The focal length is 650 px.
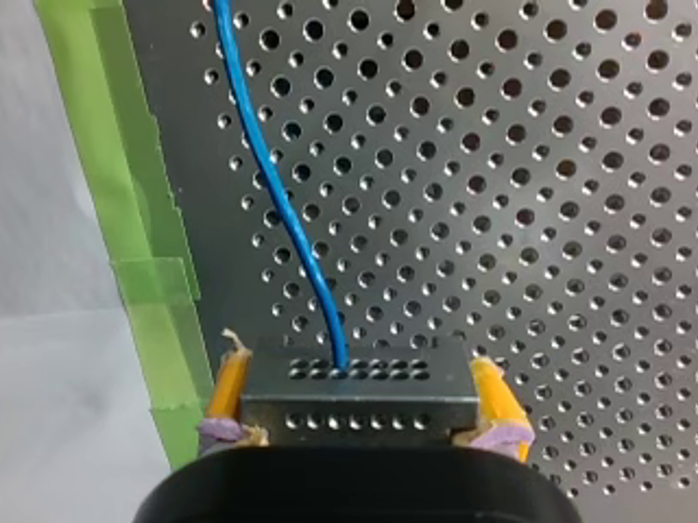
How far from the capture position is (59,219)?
330 mm

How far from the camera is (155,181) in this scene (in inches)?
12.42

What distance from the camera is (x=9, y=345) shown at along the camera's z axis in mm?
363

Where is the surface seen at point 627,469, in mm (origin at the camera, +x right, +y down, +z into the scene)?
(154, 116, 362)

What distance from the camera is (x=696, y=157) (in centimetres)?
28.7

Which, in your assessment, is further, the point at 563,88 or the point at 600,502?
the point at 600,502

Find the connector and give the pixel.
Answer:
(356, 406)

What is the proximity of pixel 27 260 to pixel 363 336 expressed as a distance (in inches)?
7.01

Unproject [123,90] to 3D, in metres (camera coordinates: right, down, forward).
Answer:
(-0.102, -0.077, 0.299)

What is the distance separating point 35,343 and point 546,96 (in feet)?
0.956

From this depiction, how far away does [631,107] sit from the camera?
283mm

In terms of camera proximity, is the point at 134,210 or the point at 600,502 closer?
the point at 134,210

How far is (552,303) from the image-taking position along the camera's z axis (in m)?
0.327

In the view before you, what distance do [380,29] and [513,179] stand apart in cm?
9.0

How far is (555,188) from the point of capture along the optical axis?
11.83 inches

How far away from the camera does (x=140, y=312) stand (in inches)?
13.54

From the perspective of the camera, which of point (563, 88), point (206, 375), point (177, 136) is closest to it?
point (563, 88)

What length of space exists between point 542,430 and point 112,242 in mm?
245

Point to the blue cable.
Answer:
(273, 186)
